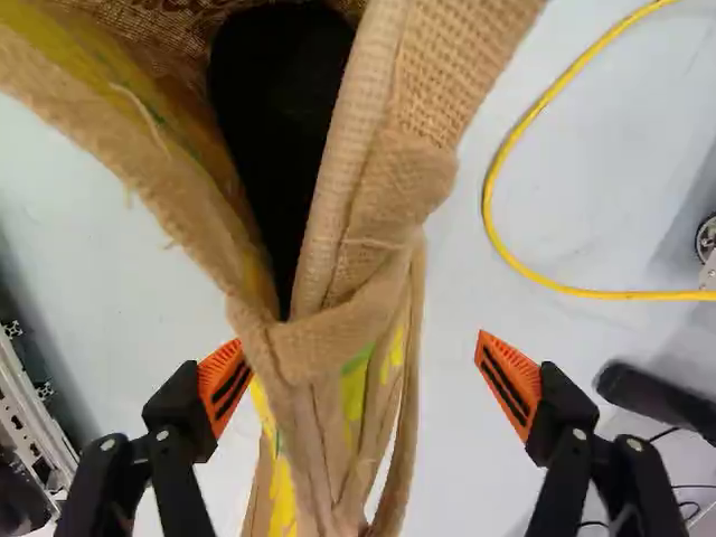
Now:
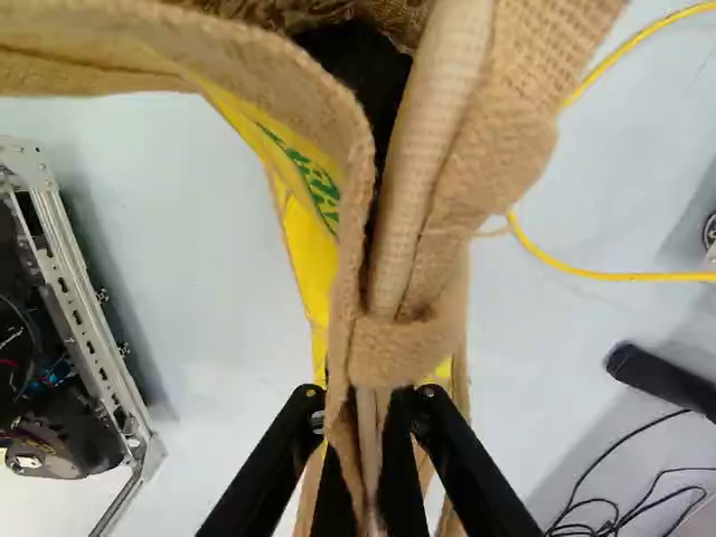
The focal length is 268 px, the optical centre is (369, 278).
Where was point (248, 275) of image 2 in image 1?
[189, 300]
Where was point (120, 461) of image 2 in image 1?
[47, 520]
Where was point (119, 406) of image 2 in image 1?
[40, 457]
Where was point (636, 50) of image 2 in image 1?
[621, 42]
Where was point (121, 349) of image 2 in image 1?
[41, 391]
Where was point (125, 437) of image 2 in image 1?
[50, 494]
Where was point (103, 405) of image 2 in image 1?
[19, 458]
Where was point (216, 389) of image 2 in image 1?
hidden
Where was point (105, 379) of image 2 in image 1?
[20, 428]
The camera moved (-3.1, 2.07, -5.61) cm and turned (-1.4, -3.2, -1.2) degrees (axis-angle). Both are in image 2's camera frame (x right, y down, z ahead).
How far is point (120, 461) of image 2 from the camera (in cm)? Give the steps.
Same point in image 1: (47, 520)
Lens distortion: too large to triangulate
Depth: about 43.9 cm
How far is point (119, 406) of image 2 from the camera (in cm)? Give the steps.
Same point in image 1: (40, 457)
Lens distortion: too large to triangulate
Depth: about 43.0 cm
